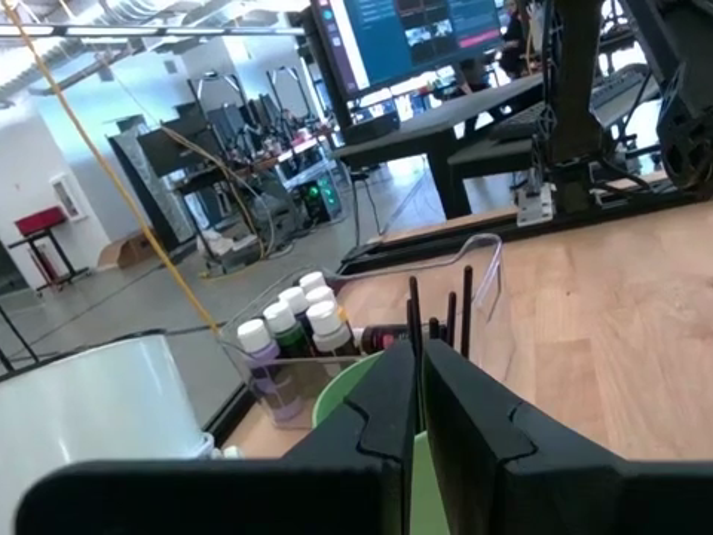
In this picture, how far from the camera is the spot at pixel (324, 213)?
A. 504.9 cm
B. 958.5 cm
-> A
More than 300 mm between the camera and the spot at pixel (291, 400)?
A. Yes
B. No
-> A
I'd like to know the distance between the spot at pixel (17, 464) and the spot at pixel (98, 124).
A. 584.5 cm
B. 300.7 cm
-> A
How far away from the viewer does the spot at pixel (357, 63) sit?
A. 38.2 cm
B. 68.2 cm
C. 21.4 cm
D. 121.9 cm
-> D
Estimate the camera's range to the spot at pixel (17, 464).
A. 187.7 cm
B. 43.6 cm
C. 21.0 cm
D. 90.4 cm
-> C
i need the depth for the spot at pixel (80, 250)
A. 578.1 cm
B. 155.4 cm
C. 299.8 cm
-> A
